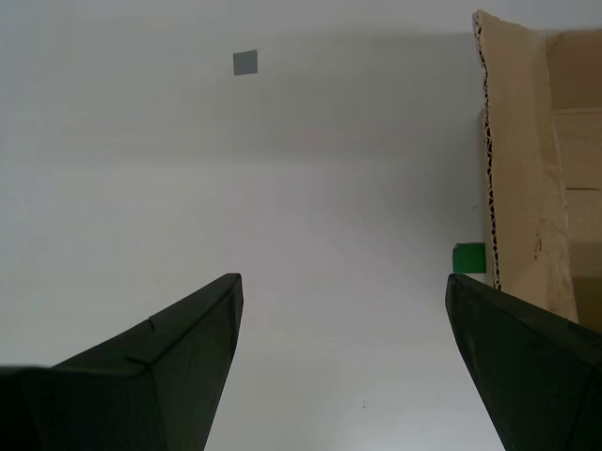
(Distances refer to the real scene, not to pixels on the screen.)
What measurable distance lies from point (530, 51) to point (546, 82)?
0.022 m

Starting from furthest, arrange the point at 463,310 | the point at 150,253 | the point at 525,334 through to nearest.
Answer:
the point at 150,253
the point at 463,310
the point at 525,334

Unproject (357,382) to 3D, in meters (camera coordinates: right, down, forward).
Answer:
(0.041, 0.127, 0.305)

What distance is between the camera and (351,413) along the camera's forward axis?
0.303 meters

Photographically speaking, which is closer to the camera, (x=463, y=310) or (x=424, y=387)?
(x=463, y=310)

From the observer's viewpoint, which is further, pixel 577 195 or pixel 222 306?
pixel 577 195

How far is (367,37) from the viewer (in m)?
0.341

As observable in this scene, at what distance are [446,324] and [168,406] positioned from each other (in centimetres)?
27.8

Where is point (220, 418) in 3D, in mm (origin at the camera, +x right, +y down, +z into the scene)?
(-76, 163, 316)

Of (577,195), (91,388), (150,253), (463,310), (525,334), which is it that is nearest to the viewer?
(91,388)

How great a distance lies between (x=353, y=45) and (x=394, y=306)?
241 millimetres

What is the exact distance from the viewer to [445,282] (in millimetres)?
305

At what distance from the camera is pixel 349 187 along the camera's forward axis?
0.326m

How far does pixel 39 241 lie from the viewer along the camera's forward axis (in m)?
0.358

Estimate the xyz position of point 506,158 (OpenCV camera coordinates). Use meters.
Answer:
(0.085, -0.031, 0.158)

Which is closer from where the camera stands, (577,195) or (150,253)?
(577,195)

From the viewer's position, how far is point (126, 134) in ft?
1.186

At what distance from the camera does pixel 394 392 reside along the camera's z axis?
0.986 feet

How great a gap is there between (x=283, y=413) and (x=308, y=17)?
363 mm

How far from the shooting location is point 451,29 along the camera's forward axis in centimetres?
32.9

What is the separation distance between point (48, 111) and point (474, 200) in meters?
0.425

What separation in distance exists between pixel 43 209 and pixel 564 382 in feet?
1.418

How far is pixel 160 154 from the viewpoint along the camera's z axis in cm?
35.4
